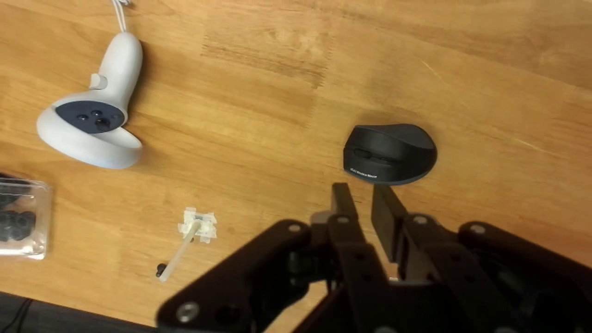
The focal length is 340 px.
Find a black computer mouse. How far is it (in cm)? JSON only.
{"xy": [393, 150], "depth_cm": 35.4}
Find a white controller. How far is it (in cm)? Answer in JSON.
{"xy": [104, 97], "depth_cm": 35.0}
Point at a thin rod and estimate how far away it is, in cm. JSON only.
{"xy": [180, 252], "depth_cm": 38.3}
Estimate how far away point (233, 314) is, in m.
0.085
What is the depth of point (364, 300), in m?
0.078
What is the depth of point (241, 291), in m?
0.090
